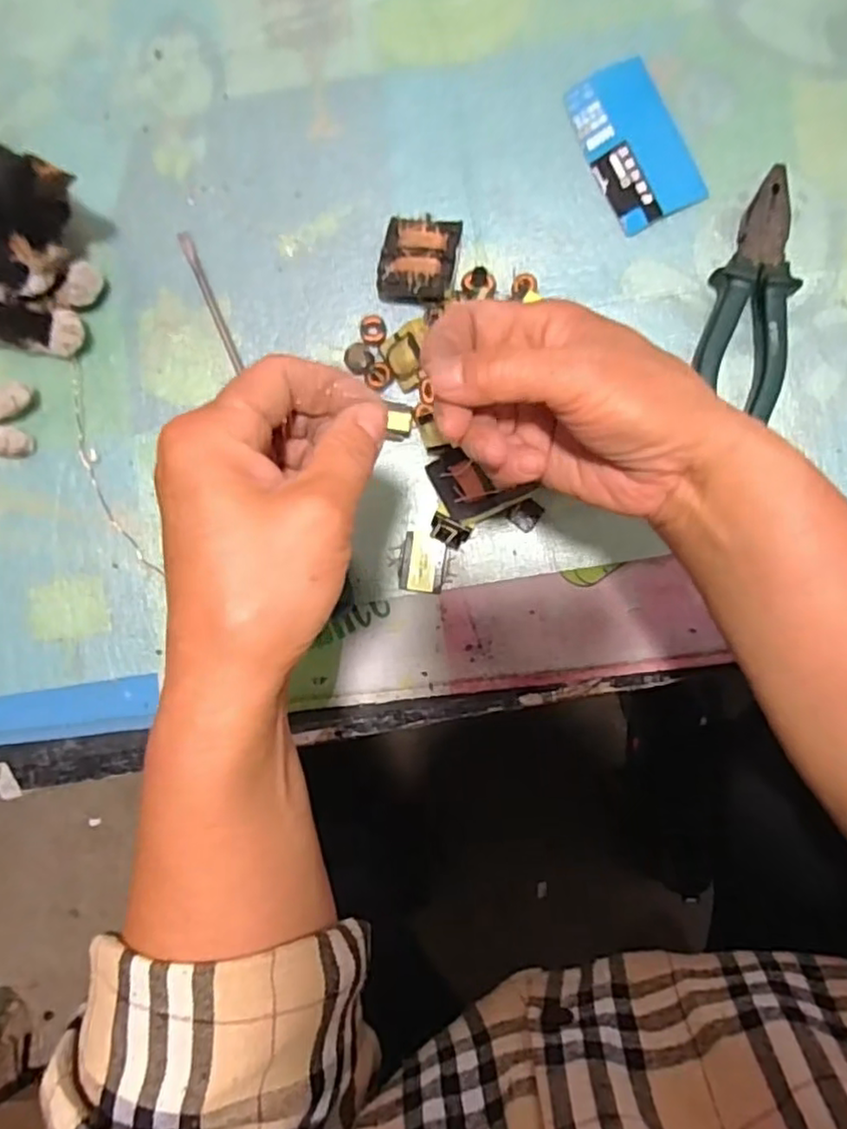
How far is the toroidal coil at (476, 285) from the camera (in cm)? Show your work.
Endpoints: (460, 284), (496, 284)
Actual size ≈ 2.4 cm
Size in pixels = 496 − 460 = 36 px
Focal length ≈ 680 px
Depth = focal length × actual size ÷ size in pixels = 680 × 2.4 ÷ 36 = 45.3 cm
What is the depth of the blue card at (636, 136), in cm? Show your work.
Endpoints: (595, 72), (668, 216)
Actual size ≈ 10.8 cm
Size in pixels = √((668 − 595)² + (216 − 72)²) = 161 px
Depth = focal length × actual size ÷ size in pixels = 680 × 10.8 ÷ 161 = 45.6 cm
